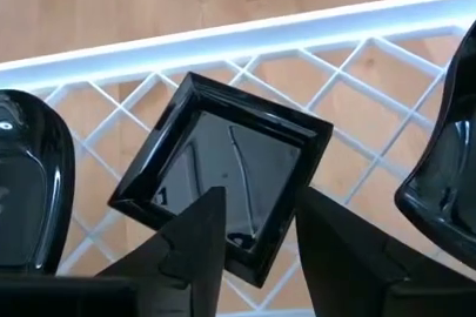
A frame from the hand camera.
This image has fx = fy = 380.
**What distance separates the white tray near 435,13 from the camera?**
Approx. 17.1 centimetres.

**how far sideways is the square black dish near 232,141 from the tool tip**
Left: 0.6 centimetres.

**Operator question: is the white tray near 435,13 on the right of the gripper? Reply YES or NO.**
YES.

**Along the approach axis only, how far from the fingertips to the square black dish near 232,141?**
Approx. 4.6 centimetres.

